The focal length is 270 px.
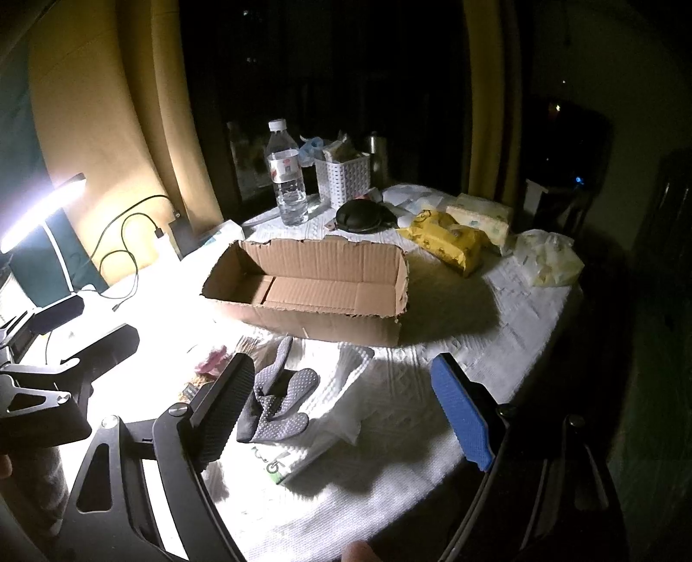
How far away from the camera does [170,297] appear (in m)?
0.408

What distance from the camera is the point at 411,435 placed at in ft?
0.775

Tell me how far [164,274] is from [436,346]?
1.635ft

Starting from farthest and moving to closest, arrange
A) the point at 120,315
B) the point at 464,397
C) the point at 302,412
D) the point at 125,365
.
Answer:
1. the point at 120,315
2. the point at 125,365
3. the point at 302,412
4. the point at 464,397

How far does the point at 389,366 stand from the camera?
30.2 centimetres

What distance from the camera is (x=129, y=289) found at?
420 mm

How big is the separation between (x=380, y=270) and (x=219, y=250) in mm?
325

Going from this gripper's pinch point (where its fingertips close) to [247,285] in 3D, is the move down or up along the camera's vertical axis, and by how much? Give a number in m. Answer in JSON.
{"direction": "up", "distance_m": 0.031}

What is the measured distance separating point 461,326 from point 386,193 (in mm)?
368

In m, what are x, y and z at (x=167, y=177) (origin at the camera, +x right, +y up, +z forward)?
(-0.326, 0.196, 0.390)

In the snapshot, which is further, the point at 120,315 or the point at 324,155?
the point at 324,155

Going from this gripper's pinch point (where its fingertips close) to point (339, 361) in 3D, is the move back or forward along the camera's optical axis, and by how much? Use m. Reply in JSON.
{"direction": "forward", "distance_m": 0.111}

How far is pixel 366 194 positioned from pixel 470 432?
21.19 inches

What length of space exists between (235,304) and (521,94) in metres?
0.985

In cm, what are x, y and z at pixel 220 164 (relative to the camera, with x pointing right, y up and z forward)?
(-27.1, 26.2, 50.7)

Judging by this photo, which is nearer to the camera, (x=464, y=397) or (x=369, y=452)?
(x=464, y=397)

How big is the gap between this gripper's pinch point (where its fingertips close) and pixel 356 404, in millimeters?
134

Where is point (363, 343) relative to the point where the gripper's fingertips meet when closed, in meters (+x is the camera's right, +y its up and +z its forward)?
(0.024, -0.038, 0.191)

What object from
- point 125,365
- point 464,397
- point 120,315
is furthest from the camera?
point 120,315

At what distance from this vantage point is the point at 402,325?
0.345 metres

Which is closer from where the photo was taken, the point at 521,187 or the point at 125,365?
the point at 125,365

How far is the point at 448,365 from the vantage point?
10.4 cm

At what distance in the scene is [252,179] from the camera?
0.614 metres

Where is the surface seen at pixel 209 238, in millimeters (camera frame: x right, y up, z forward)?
(-275, 90, 498)

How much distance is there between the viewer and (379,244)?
14.33 inches

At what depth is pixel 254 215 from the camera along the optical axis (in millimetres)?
611

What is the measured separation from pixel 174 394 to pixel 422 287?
0.387 meters
